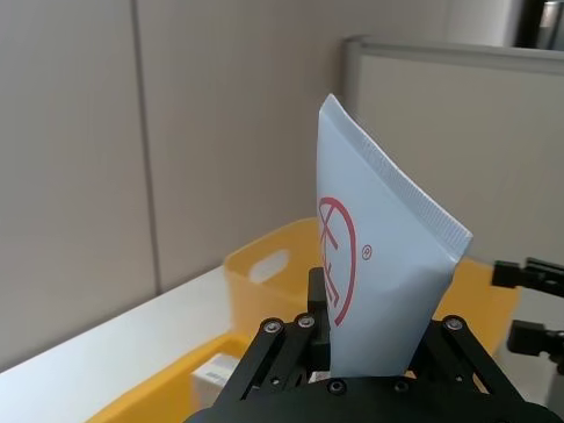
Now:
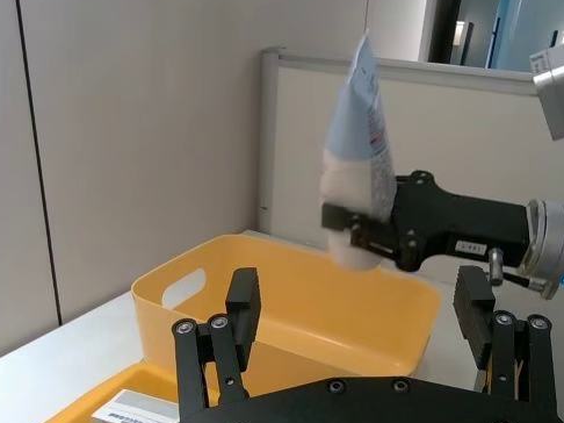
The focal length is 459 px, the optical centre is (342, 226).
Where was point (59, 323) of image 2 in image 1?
[158, 293]
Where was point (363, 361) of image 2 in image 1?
hidden
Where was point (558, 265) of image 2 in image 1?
moved
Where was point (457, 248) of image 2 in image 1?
moved
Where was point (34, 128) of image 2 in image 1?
[143, 116]
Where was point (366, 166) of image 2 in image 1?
moved
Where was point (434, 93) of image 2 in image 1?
[520, 80]
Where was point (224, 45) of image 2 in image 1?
[310, 35]
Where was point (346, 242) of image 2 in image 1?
moved
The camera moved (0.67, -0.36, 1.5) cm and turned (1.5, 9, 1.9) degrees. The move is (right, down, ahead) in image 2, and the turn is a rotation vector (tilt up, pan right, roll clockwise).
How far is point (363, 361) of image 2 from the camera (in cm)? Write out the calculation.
Match in image 1: hidden, so can't triangulate
Depth by eye: about 56.9 cm
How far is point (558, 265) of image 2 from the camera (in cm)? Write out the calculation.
Match in image 1: it moved, so can't triangulate
Depth by eye: about 30.7 cm
